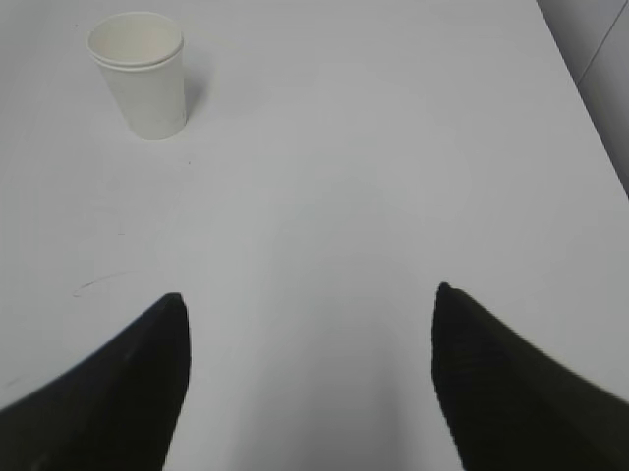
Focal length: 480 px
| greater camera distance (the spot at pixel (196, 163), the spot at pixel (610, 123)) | the spot at pixel (610, 123) |
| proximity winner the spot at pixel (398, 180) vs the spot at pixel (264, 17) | the spot at pixel (398, 180) |
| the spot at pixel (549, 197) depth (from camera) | 436 mm |
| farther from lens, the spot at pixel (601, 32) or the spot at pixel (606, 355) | the spot at pixel (601, 32) |
